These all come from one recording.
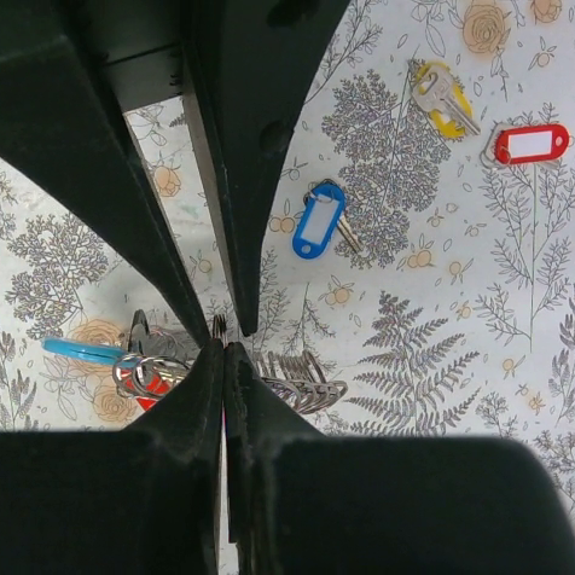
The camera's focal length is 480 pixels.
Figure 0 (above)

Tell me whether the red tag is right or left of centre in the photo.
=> Right
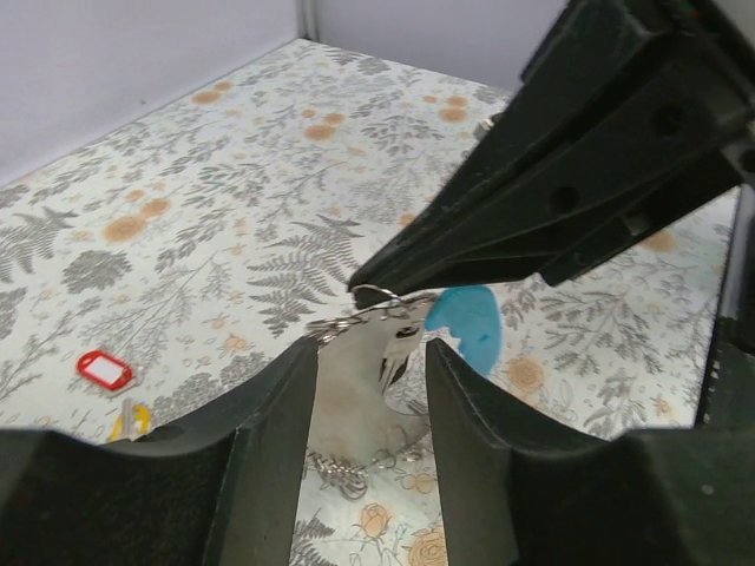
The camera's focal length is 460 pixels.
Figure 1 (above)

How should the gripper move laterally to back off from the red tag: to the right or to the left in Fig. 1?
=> Right
